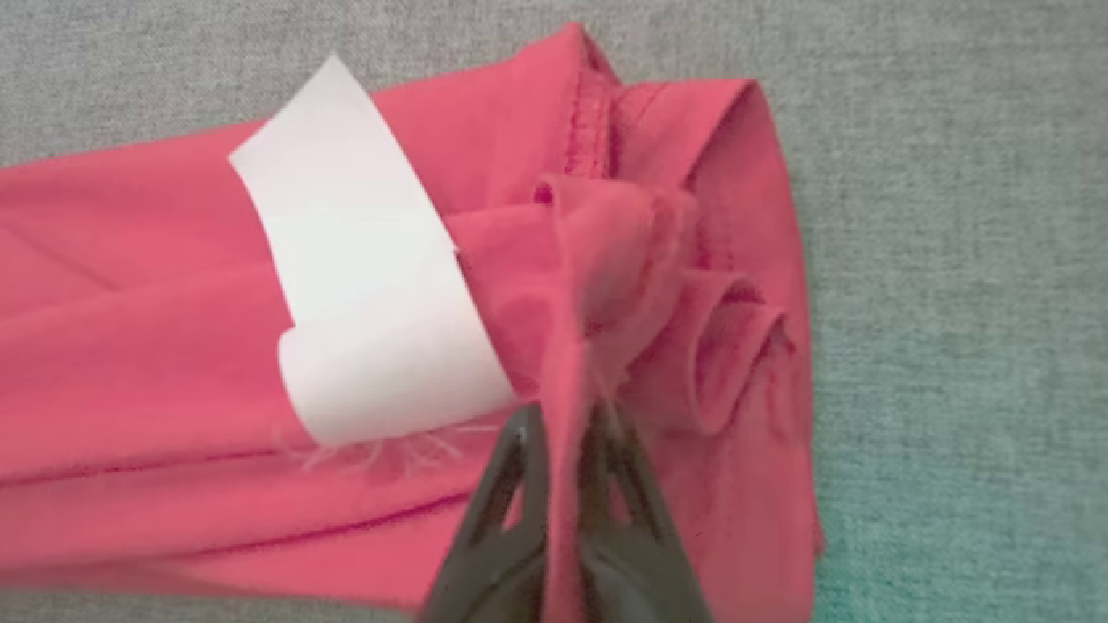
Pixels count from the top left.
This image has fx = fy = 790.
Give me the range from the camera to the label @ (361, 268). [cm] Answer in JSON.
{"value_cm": 11.6}
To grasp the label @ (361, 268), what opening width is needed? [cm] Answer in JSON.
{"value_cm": 2.6}
